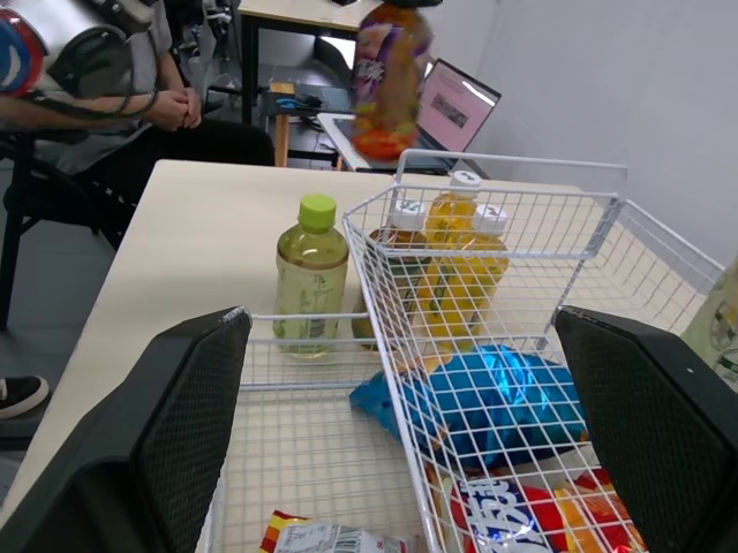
[INFO] depth reading for pixel (428, 236): 42.9 centimeters
[INFO] depth reading for pixel (323, 537): 26.8 centimeters
[INFO] depth reading for pixel (84, 173): 102.9 centimeters
[INFO] depth reading for pixel (96, 201): 106.3 centimeters
[INFO] depth reading for pixel (702, 467): 6.0 centimeters
[INFO] depth reading for pixel (377, 485): 32.9 centimeters
[INFO] pixel (80, 403) camera depth: 34.9 centimeters
[INFO] point-to-point distance pixel (96, 201)–pixel (84, 173): 6.8 centimeters
